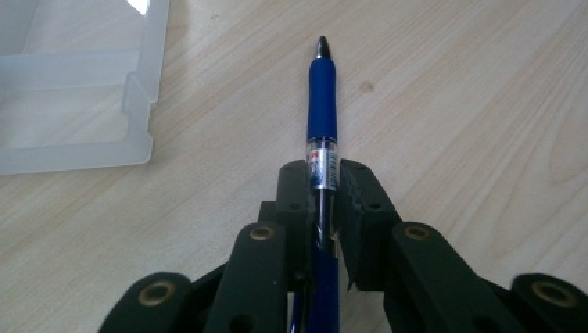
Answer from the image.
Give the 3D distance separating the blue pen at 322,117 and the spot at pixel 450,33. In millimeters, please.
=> 95mm
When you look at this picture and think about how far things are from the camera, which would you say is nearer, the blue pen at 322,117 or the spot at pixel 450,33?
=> the blue pen at 322,117
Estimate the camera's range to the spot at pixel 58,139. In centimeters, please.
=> 12.6cm
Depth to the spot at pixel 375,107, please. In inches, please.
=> 5.3in
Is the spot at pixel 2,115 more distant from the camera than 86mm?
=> yes
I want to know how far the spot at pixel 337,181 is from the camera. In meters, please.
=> 0.098m
